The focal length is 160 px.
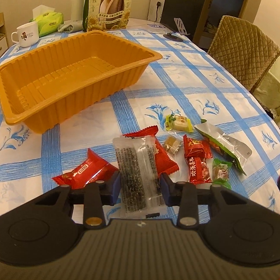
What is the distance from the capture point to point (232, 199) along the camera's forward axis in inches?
2.99

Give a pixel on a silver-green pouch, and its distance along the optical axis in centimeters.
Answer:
(225,144), 21.6 centimeters

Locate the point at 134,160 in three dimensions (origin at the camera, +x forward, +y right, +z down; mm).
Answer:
(155, -5, 20)

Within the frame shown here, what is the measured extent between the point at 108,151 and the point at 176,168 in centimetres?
8.8

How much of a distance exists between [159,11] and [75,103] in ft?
3.419

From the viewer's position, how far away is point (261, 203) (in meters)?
0.186

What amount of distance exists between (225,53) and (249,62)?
0.171m

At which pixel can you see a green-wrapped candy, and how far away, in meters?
(221, 170), 0.199 meters

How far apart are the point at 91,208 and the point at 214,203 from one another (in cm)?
6.4

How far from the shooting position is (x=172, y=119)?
0.249 metres

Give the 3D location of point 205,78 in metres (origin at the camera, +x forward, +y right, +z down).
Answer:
(0.378, 0.173, -0.163)

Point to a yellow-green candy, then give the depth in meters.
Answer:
[179,123], 0.242 meters

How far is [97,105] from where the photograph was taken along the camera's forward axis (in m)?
0.254

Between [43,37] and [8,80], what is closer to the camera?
[8,80]

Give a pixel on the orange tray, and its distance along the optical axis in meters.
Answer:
[81, 101], 0.218 meters

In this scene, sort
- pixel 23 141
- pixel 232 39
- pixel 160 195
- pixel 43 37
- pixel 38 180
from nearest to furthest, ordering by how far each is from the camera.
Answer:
pixel 160 195, pixel 38 180, pixel 23 141, pixel 43 37, pixel 232 39

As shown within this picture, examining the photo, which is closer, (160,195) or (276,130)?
(160,195)

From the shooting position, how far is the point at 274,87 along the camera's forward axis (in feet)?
4.177

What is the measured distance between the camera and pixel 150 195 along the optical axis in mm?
143

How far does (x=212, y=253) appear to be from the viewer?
0.040 meters

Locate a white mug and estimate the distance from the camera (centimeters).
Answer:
(27, 34), 35.5 centimeters

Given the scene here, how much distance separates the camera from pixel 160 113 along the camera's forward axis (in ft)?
0.872
